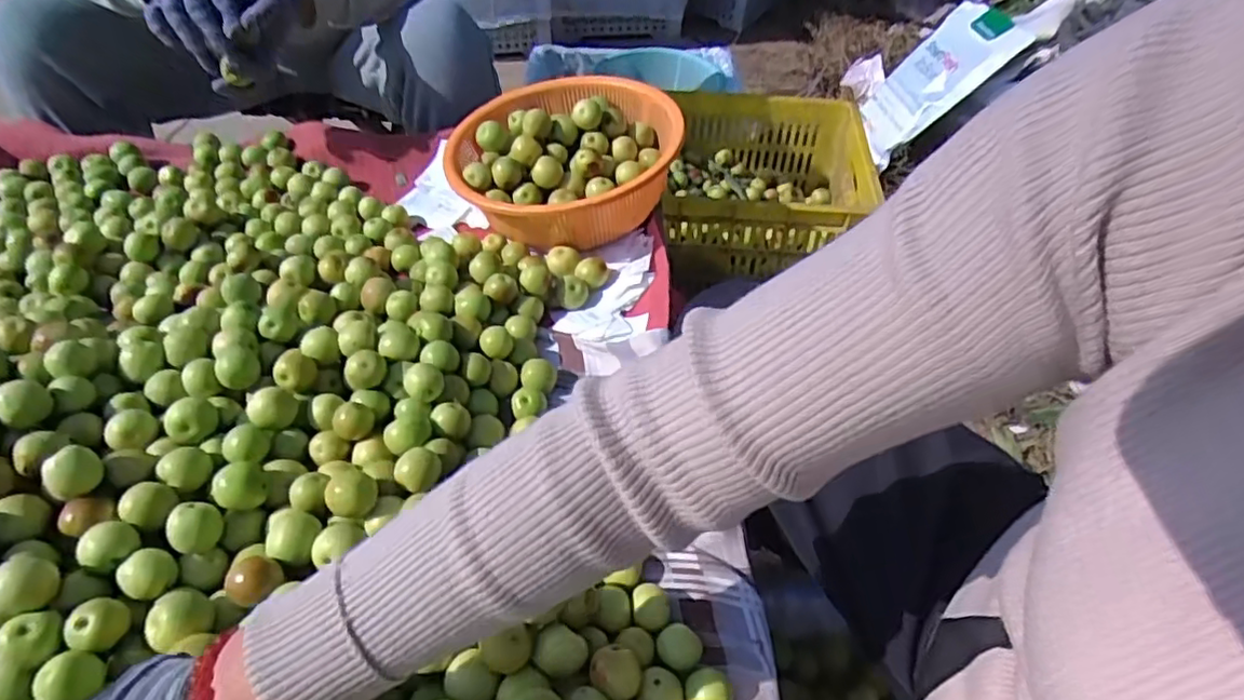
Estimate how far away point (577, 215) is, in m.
0.731
